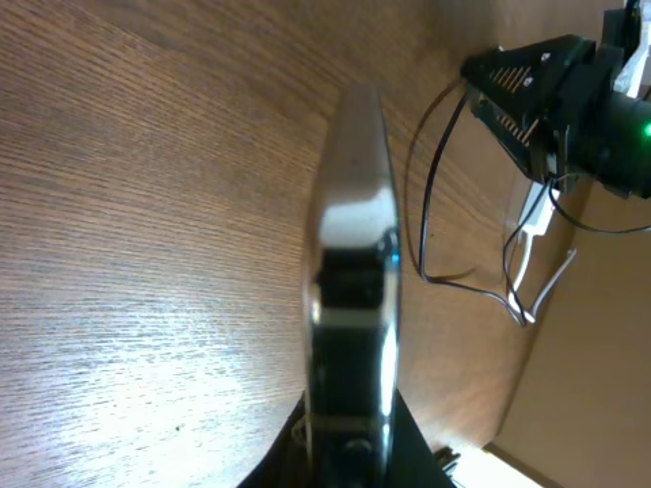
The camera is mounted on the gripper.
### Estimate depth: the point at (505, 263). [centimeters] Digits only.
57.0

### How far off is the point at (627, 159) from whoever took this picture (centimeters)? Digits only.
26.4

### distance from camera to the point at (575, 115) (centimeters)? Digits only.
26.3

### Taking the point at (200, 332) as the reference, how far behind it is the point at (449, 330) in depth (centimeters)? Digits only.
26.0

### What's the distance to the point at (267, 433) from the camera position (centimeters)? Digits only.
29.8

### Estimate how far the point at (575, 115) lies from the point at (627, 159) in the physical scene. [centimeters] Digits only.
4.4

### Depth of the point at (172, 210) from the viewer (centimeters)? Digits only.
20.0

